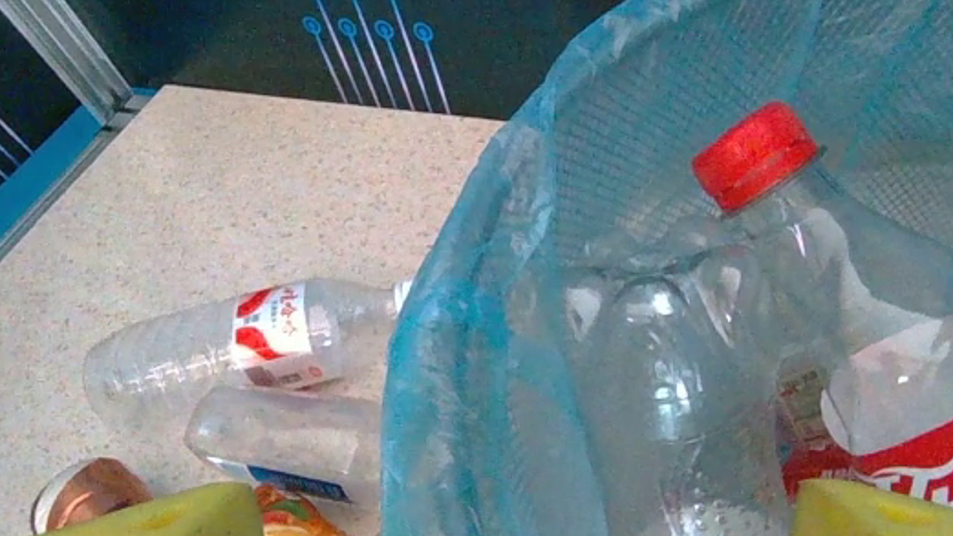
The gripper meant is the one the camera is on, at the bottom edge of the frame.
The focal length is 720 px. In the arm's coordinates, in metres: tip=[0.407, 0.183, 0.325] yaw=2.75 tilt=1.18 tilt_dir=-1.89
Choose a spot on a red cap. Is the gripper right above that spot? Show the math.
Red cap: pixel (765, 149)
Going straight down, the gripper lands: below the picture
Gap right in the picture ≈ 0.056 m
Gap up in the picture ≈ 0.105 m
Picture right, in the arm's axes = (cos(yaw), sin(yaw)) = (cos(2.75), sin(2.75)) = (-0.924, 0.382)
Picture up, in the arm's axes = (-sin(yaw), cos(yaw)) = (-0.382, -0.924)
Move = gap right × picture right + gap up × picture up = 0.056 × (-0.924, 0.382) + 0.105 × (-0.382, -0.924) = (-0.092, -0.076) m
New position = tip + move = (0.407, 0.183) + (-0.092, -0.076) = (0.315, 0.107) m
Distance to move = √((-0.092)² + (-0.076)²) = 0.119 m
Lined up (within 0.02 m)? 0.119 ≥ 0.02, so no
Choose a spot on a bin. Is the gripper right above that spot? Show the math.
Bin: pixel (928, 39)
Going straight down, the gripper lands: below the picture
Gap right in the picture ≈ 0.119 m
Gap up in the picture ≈ 0.160 m
Picture right, in the arm's axes = (cos(yaw), sin(yaw)) = (cos(2.75), sin(2.75)) = (-0.924, 0.382)
Picture up, in the arm's axes = (-sin(yaw), cos(yaw)) = (-0.382, -0.924)
Move = gap right × picture right + gap up × picture up = 0.119 × (-0.924, 0.382) + 0.160 × (-0.382, -0.924) = (-0.171, -0.102) m
New position = tip + move = (0.407, 0.183) + (-0.171, -0.102) = (0.236, 0.081) m
Distance to move = √((-0.171)² + (-0.102)²) = 0.199 m
Lined up (within 0.02 m)? 0.199 ≥ 0.02, so no
